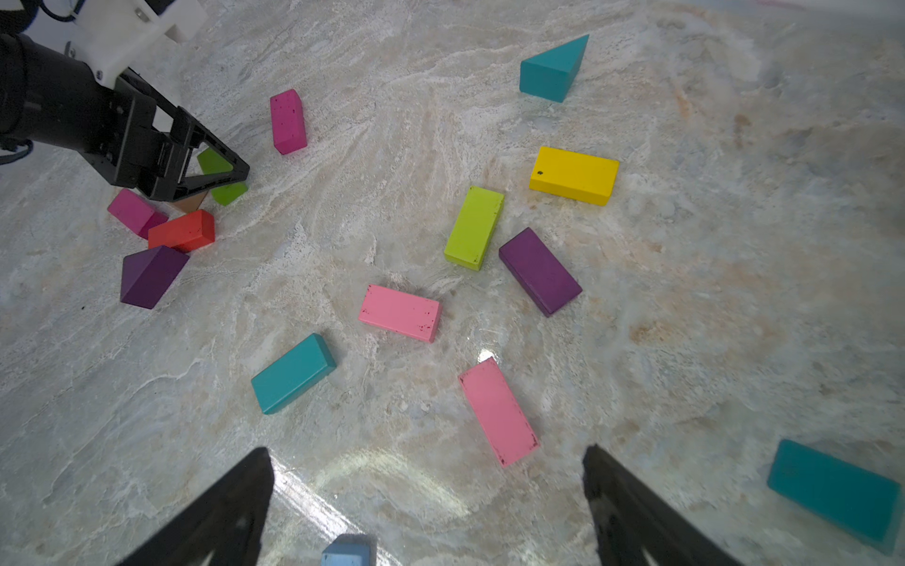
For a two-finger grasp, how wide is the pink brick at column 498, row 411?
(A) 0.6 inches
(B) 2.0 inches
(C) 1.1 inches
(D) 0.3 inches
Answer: (C)
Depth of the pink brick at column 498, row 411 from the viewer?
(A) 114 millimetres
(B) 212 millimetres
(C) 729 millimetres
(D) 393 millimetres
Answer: (B)
